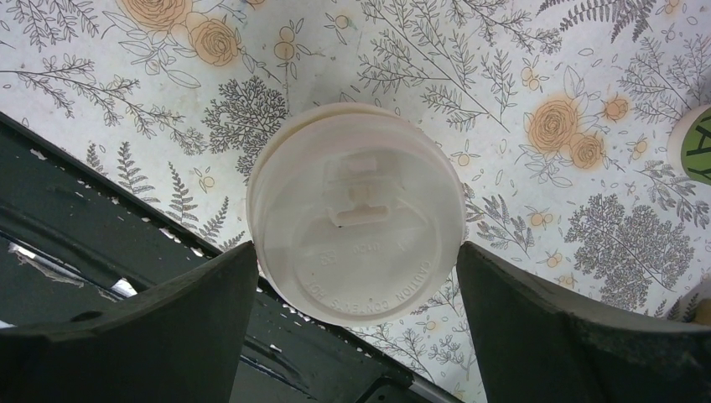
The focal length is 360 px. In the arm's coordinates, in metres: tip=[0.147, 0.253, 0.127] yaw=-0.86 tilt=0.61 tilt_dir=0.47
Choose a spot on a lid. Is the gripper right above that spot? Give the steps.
Lid: pixel (355, 210)
Where the gripper would land: (357, 250)
Offset right in the picture ≈ -0.002 m
Offset up in the picture ≈ 0.022 m
Picture right, in the arm's axes = (cos(yaw), sin(yaw)) = (cos(-0.86), sin(-0.86)) = (0.652, -0.758)
Picture up, in the arm's axes = (-sin(yaw), cos(yaw)) = (0.758, 0.652)
Move = offset right * picture right + offset up * picture up = -0.002 * (0.652, -0.758) + 0.022 * (0.758, 0.652) = (0.015, 0.016) m
New position = tip + move = (0.147, 0.253) + (0.015, 0.016) = (0.162, 0.269) m
Length of the move = sqrt(0.015^2 + 0.016^2) = 0.022 m
Lined up (within 0.02 m)? 0.022 >= 0.02, so no
